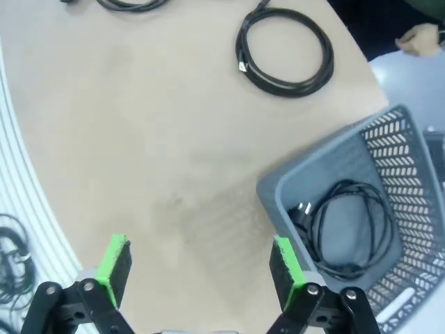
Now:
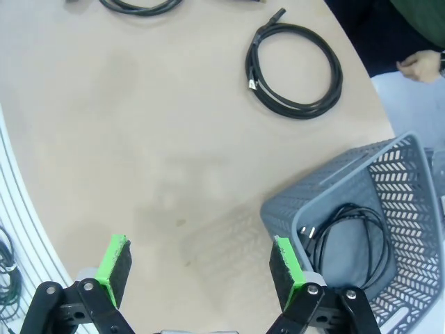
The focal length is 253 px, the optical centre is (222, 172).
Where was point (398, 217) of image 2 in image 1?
[399, 193]
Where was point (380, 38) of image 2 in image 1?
[378, 19]
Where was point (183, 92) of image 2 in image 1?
[177, 78]
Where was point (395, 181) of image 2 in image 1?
[393, 155]
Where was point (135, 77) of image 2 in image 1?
[133, 68]
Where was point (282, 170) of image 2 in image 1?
[276, 147]
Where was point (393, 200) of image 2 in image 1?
[393, 175]
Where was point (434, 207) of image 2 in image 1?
[432, 180]
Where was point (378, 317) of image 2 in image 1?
[383, 298]
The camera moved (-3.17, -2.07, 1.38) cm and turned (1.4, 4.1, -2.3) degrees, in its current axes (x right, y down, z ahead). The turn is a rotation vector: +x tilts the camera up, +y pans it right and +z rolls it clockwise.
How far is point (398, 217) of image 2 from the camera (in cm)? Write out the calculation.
In image 1: (399, 193)
Lens distortion: too large to triangulate
Estimated depth ≈ 34.9 cm
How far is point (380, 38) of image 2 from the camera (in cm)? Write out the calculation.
In image 1: (378, 19)
Lens distortion: too large to triangulate
Estimated depth ≈ 53.9 cm
